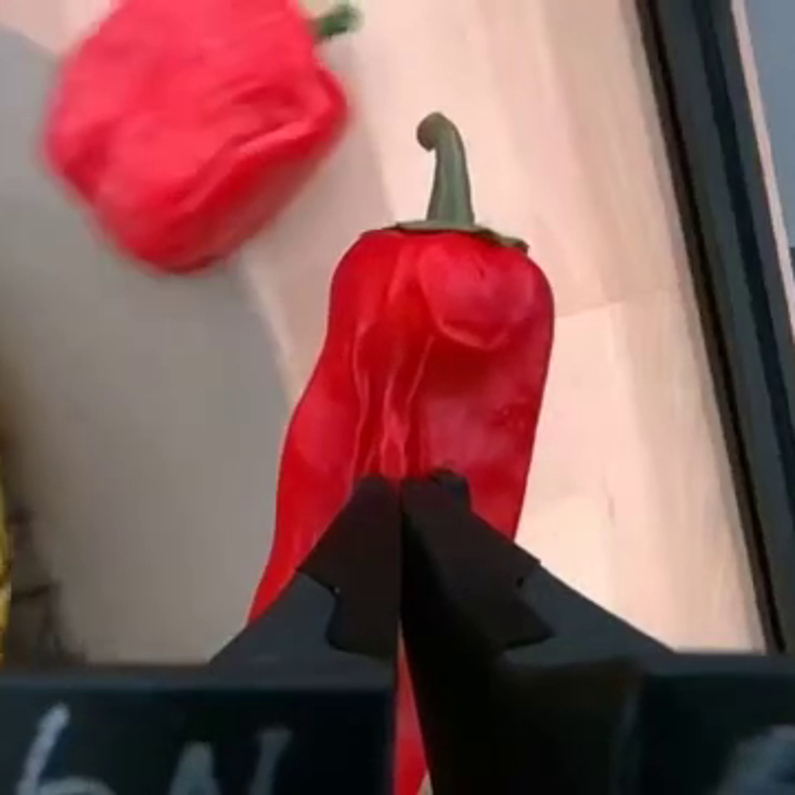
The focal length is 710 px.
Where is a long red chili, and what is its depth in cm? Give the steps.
Location: (420, 376)
Edges: (319, 360), (539, 402)
Apparent size = √((539 - 319)² + (402 - 360)²) = 224 px
Real size ≈ 3.7 cm
Distance = focal length × real size / apparent size = 710 × 3.7 / 224 = 11.7 cm
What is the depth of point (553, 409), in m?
0.253
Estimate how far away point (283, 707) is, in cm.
3.4
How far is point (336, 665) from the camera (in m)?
0.056
